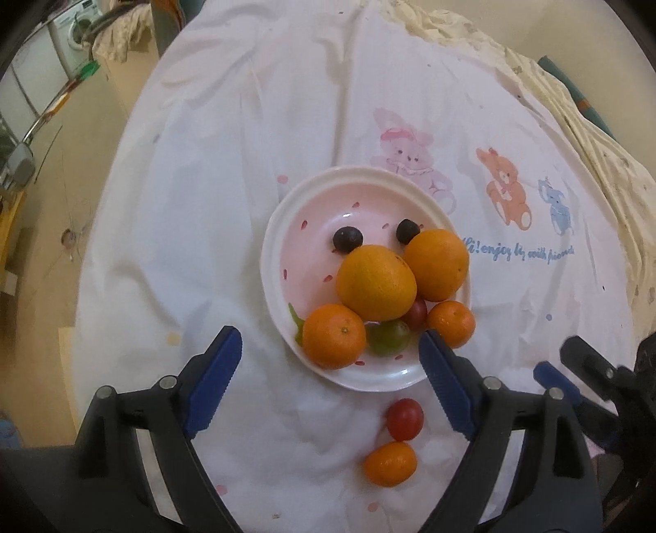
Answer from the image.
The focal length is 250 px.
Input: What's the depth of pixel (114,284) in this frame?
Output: 151 millimeters or so.
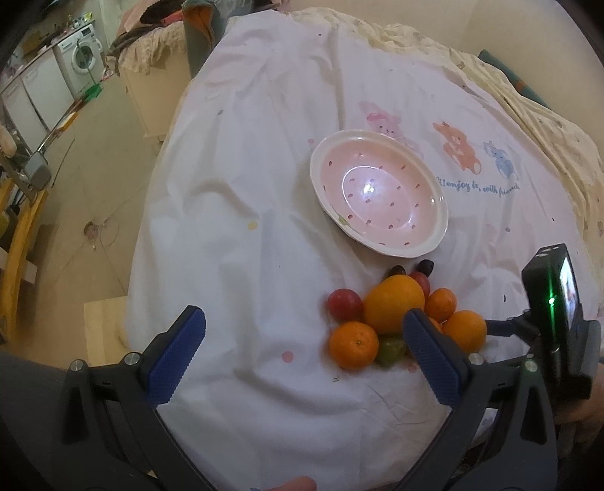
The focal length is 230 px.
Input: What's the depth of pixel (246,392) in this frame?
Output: 162 millimeters or so.
